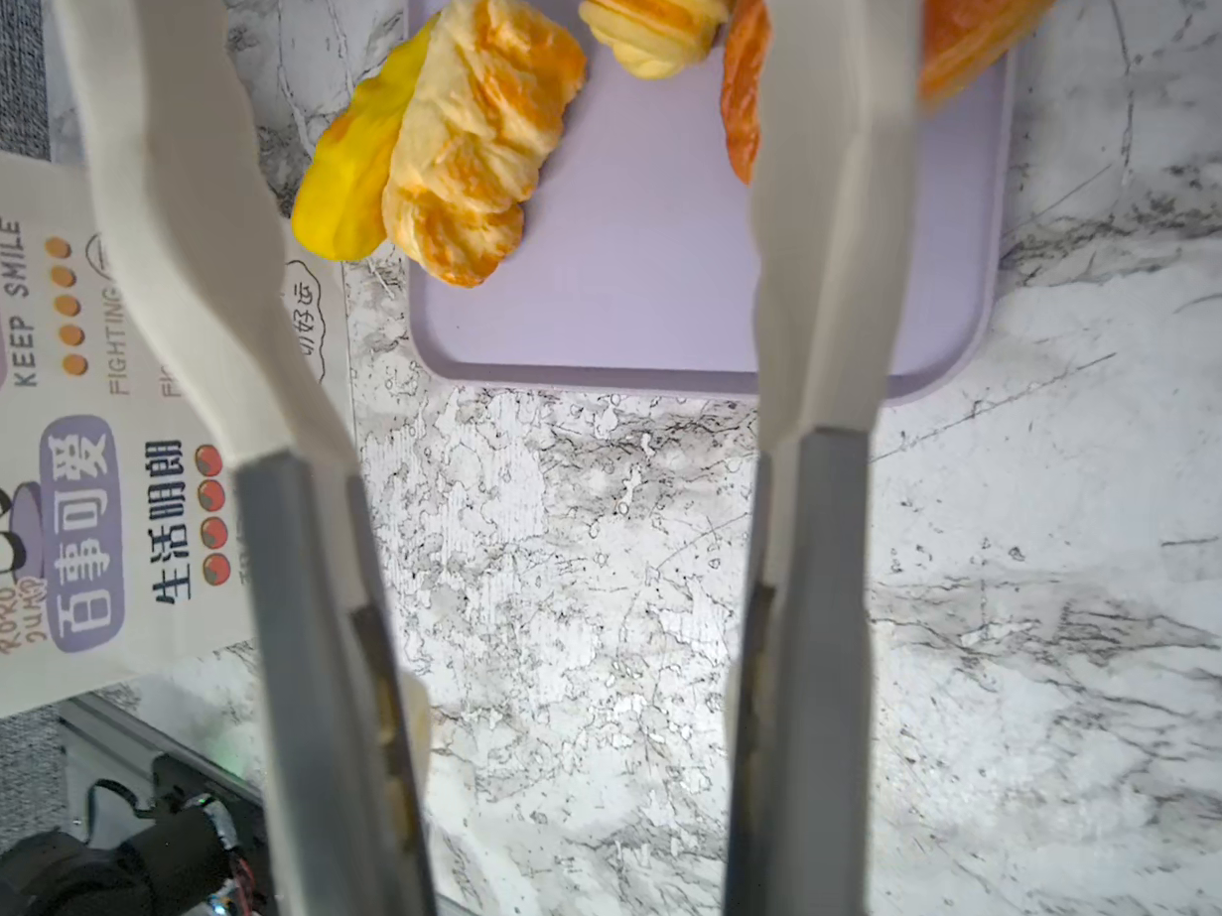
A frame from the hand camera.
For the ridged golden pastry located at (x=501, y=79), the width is 6 cm.
